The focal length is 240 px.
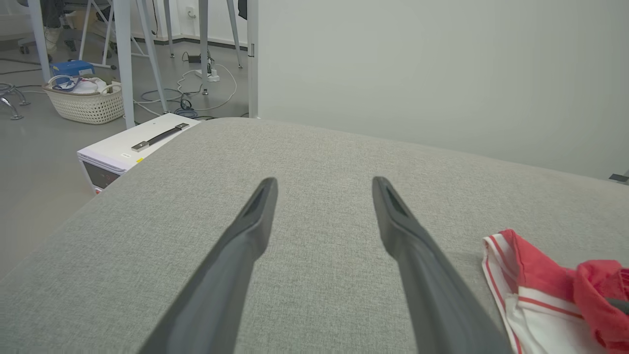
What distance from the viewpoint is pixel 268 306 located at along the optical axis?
0.197 metres

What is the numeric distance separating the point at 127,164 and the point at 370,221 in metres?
0.659

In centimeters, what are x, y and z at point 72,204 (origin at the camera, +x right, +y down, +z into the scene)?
(-74.4, 11.2, 71.2)

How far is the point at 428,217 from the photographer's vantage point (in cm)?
29.3

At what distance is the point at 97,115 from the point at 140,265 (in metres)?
1.223

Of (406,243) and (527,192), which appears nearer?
(406,243)

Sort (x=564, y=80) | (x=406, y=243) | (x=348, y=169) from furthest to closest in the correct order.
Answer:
(x=564, y=80) > (x=348, y=169) > (x=406, y=243)

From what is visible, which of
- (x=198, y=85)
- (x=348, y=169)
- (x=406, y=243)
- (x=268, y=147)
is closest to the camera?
(x=406, y=243)

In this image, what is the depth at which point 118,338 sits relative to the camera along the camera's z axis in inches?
6.57

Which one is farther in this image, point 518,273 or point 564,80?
point 564,80

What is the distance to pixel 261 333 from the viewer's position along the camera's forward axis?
0.596 feet

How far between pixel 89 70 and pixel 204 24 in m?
0.638

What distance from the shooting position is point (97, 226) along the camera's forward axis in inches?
9.63

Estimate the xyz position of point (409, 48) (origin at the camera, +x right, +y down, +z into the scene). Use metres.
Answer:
(0.243, -0.302, 0.599)

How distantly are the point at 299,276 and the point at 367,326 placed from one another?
7.0 cm

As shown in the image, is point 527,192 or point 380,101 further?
point 380,101

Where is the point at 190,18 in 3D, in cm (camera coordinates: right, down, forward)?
(-140.2, -171.8, 268.8)

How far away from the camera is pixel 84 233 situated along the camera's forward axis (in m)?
0.238

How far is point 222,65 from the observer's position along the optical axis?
7.125 feet

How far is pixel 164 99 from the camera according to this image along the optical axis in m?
1.247

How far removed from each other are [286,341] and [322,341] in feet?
0.091

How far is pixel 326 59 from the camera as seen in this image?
2.121 ft

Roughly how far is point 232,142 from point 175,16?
310.4 centimetres
